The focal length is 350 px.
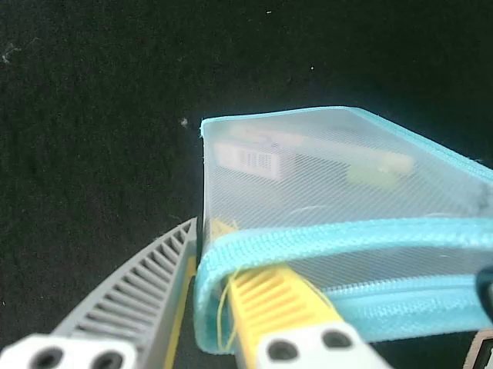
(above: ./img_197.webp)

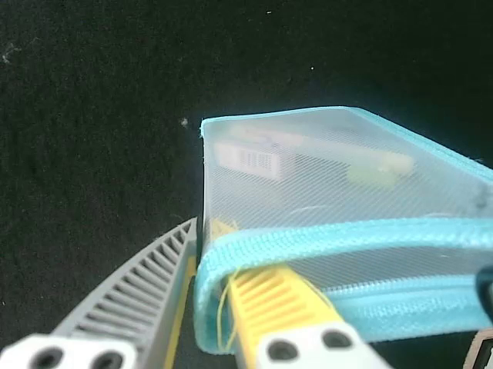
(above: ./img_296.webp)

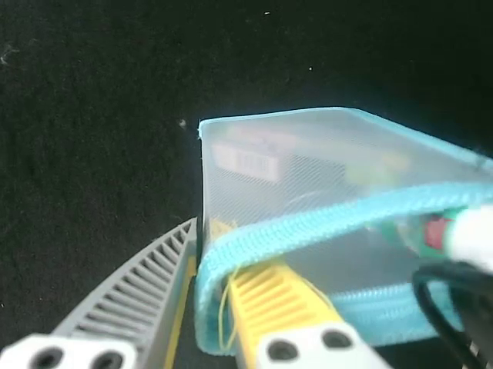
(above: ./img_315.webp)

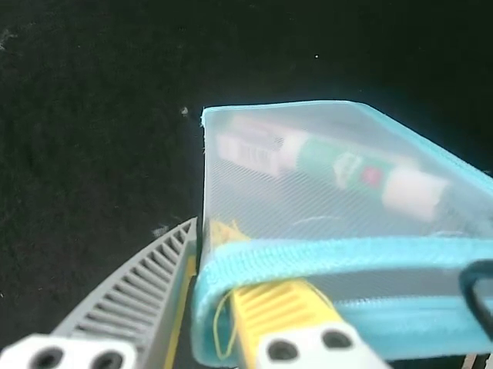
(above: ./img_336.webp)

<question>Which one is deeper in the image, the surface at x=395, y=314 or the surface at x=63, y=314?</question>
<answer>surface at x=63, y=314</answer>
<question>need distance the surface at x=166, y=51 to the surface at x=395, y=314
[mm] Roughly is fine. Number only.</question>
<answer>267</answer>
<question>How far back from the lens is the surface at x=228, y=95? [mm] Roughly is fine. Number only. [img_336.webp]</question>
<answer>295</answer>
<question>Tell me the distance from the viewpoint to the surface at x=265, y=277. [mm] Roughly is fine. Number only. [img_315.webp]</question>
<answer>100</answer>
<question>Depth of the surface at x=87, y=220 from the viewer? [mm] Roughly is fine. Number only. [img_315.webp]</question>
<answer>300</answer>
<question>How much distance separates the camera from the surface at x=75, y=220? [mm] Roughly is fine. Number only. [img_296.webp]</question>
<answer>236</answer>
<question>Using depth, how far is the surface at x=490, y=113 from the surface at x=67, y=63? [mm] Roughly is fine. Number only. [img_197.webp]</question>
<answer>275</answer>
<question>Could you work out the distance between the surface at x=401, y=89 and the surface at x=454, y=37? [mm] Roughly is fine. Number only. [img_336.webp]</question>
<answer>61</answer>
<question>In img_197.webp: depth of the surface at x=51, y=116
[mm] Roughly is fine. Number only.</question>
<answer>216</answer>
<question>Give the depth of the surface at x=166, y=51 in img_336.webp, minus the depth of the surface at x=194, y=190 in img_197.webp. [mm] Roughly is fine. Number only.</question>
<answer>62</answer>
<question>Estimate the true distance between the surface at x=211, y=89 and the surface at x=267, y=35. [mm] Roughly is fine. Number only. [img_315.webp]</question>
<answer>68</answer>
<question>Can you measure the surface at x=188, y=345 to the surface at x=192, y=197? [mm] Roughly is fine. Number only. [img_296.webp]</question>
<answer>125</answer>
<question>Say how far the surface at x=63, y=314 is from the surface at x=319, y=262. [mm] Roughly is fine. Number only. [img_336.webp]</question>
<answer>276</answer>
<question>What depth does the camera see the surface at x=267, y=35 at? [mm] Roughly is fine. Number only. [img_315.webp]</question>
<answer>304</answer>
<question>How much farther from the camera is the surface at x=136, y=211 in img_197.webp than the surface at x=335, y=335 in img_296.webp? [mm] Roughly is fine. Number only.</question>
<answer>165</answer>
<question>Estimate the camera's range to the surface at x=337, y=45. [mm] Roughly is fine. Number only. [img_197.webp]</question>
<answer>219</answer>
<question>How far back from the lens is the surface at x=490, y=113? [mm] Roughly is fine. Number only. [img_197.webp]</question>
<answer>238</answer>
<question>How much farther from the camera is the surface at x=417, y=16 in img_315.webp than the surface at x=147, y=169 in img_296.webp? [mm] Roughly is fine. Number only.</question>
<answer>69</answer>
